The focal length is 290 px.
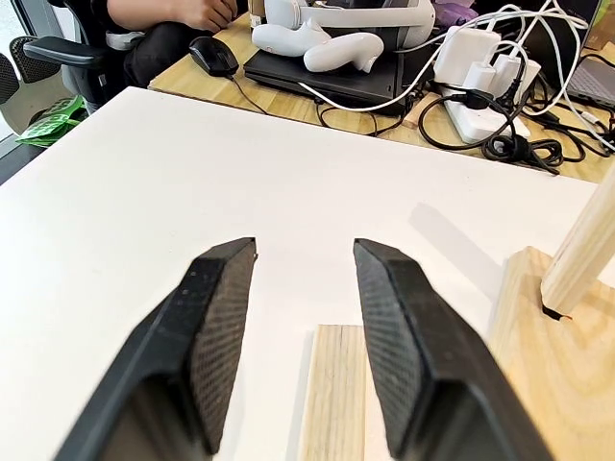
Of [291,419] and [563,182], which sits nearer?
[291,419]

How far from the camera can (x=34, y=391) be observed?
0.528 feet

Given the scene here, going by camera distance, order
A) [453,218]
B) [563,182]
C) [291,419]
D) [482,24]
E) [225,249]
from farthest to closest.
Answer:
[482,24], [563,182], [453,218], [291,419], [225,249]

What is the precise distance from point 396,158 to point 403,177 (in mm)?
32

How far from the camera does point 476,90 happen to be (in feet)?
1.354

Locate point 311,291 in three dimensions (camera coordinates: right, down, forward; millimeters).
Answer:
(5, 39, 216)

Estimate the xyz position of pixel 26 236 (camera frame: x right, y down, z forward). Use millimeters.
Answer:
(-211, -1, 219)

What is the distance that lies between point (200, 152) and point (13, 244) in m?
0.166

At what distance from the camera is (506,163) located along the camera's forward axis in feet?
1.134

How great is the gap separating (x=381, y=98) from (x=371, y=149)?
125 mm

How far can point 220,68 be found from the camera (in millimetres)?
423

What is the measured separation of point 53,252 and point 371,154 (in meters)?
0.303

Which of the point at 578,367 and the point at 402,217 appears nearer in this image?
the point at 578,367

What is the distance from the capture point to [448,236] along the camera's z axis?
0.262 metres

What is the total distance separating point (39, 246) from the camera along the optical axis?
215mm

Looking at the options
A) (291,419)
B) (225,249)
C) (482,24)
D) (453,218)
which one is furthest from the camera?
(482,24)

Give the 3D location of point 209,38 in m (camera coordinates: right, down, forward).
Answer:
(-0.153, -0.318, 0.465)

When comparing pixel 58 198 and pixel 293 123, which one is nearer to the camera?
pixel 58 198

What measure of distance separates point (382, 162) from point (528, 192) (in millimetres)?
159

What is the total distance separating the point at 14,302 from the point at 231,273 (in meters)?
0.210

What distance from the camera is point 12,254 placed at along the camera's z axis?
0.685 feet

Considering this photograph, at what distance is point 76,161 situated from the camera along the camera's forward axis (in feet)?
0.888

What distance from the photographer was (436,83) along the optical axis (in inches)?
18.12
